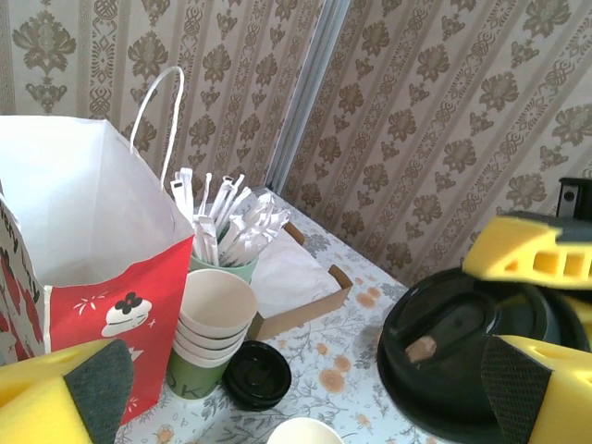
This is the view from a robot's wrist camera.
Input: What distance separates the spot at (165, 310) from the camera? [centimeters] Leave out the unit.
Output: 31.8
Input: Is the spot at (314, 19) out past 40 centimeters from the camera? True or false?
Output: True
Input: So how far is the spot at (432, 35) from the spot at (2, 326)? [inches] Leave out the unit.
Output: 32.1
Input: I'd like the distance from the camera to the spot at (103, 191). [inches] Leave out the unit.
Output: 15.8
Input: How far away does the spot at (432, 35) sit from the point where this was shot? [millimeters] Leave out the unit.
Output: 715
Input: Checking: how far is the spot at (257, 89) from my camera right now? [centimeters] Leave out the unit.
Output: 79.0
